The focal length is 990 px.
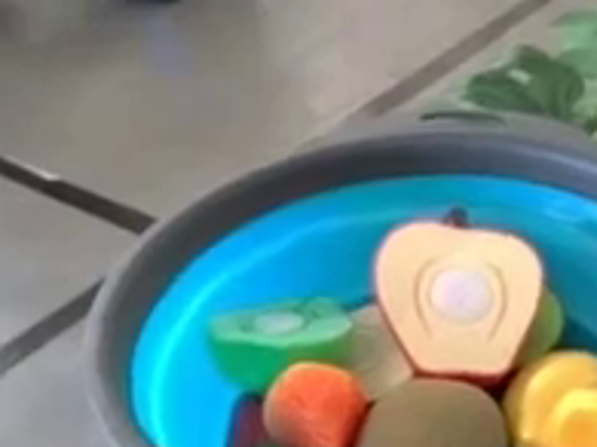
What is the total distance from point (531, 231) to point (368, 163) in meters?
0.065

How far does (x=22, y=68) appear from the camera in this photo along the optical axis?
3.354 metres

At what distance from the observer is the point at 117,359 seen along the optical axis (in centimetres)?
30.3

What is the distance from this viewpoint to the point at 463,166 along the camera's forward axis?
0.371 m

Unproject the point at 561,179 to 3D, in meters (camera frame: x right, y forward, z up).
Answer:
(0.095, 0.353, 0.016)

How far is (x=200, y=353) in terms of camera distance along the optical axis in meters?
0.341

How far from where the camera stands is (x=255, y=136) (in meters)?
2.808

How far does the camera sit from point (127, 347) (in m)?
0.311

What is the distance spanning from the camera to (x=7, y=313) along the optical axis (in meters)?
2.239

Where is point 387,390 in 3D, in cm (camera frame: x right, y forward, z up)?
(2.9, 31.9, -5.4)

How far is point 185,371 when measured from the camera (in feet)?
1.094

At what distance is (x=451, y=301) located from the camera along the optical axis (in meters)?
0.320

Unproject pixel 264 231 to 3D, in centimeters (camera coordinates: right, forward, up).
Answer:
(-1.1, 36.6, -0.3)
